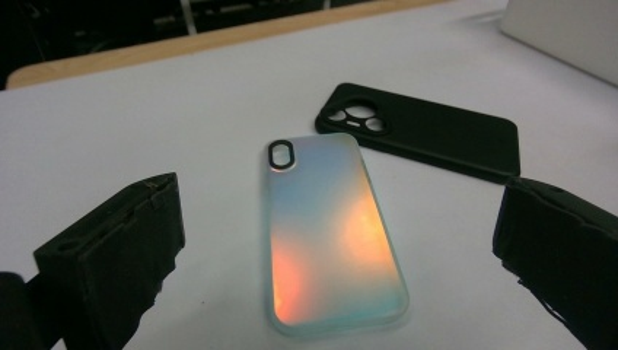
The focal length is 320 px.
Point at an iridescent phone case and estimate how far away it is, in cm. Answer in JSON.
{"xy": [328, 234], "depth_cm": 20.5}
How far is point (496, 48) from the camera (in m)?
0.391
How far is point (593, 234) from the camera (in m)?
0.063
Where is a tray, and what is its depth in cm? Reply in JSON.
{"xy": [569, 35], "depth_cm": 35.0}
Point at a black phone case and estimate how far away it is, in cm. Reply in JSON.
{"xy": [430, 131], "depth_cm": 26.3}
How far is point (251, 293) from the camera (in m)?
0.179
